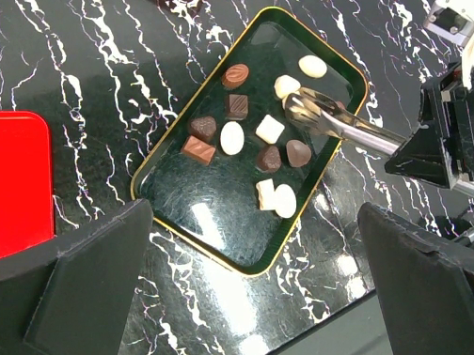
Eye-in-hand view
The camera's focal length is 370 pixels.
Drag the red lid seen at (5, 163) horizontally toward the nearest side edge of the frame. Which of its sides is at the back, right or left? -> right
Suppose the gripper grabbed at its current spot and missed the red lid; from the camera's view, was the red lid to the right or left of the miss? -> left
